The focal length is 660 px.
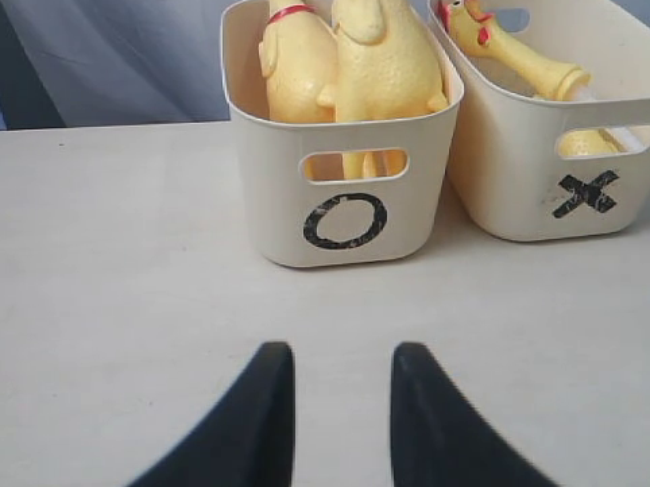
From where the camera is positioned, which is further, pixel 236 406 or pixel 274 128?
pixel 274 128

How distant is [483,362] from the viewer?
47.6 centimetres

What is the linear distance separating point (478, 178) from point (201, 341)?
26.3cm

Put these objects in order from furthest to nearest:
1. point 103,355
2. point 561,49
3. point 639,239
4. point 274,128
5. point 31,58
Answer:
point 31,58 → point 561,49 → point 639,239 → point 103,355 → point 274,128

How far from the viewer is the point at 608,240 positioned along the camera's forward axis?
57.6 cm

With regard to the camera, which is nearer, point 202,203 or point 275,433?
point 275,433

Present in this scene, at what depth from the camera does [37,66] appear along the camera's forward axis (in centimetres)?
96.5

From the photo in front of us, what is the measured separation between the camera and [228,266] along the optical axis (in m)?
0.55

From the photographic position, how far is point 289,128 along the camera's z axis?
44.3 centimetres

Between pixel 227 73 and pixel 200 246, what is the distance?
0.488 feet

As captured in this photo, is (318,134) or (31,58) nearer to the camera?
(318,134)

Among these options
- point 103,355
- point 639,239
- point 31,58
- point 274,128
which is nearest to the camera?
point 274,128

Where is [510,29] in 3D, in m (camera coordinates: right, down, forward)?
(0.206, -0.238, 0.726)

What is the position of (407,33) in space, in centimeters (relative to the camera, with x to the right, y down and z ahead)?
(6.4, -16.1, 50.2)

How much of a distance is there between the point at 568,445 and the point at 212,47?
642mm

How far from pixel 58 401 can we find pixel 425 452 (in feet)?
1.36

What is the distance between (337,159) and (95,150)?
303 millimetres

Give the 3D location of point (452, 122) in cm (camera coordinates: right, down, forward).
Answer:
(9.3, -8.8, 47.8)

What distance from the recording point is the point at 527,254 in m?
0.56

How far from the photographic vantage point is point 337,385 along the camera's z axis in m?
0.46

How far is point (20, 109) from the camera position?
1.05 m

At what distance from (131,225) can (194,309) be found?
12.3 cm

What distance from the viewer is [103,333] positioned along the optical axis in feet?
1.62
